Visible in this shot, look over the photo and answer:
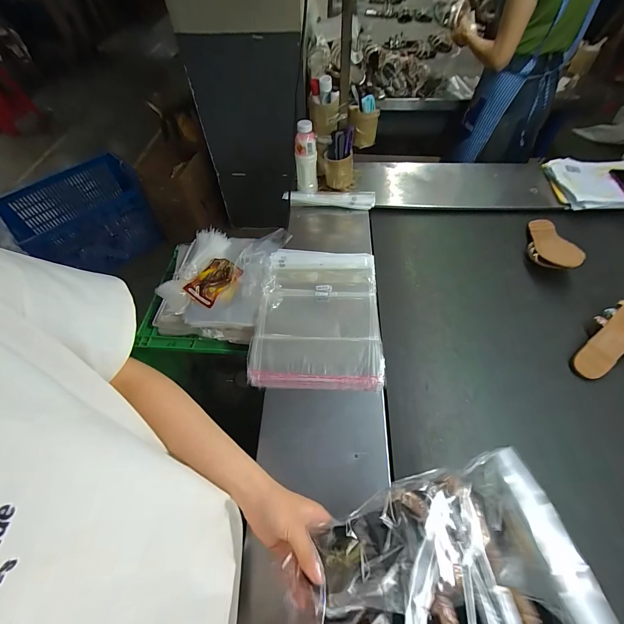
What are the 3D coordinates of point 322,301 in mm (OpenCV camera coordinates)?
(26, -27, 751)

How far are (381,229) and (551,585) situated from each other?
80.5 cm

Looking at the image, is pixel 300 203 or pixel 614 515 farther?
pixel 300 203

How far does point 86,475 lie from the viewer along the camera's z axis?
21.8 cm

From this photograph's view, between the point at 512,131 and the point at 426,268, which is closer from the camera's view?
the point at 426,268

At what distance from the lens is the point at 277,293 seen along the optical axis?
77.4cm

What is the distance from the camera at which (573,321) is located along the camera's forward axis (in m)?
0.707

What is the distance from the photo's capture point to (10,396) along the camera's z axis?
0.192 m

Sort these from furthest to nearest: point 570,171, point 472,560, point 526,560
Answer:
1. point 570,171
2. point 526,560
3. point 472,560

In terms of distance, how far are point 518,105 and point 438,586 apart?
147.5cm

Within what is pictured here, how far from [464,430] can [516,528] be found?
23.5 centimetres

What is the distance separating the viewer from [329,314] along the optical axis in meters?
0.725

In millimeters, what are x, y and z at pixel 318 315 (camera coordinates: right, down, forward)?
(14, 8, 730)

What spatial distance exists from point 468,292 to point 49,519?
2.691ft

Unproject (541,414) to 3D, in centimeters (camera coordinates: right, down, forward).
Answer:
(50.3, 22.3, 69.7)

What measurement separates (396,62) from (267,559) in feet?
5.820

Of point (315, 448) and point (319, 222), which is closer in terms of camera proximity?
point (315, 448)

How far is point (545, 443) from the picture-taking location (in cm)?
69.0

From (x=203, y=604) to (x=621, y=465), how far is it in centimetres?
78.9

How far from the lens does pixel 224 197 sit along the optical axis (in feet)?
6.218

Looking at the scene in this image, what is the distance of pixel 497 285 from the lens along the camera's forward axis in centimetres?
78.5

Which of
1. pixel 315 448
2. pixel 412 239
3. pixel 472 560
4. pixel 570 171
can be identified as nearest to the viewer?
pixel 472 560

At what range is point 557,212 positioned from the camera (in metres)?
0.919
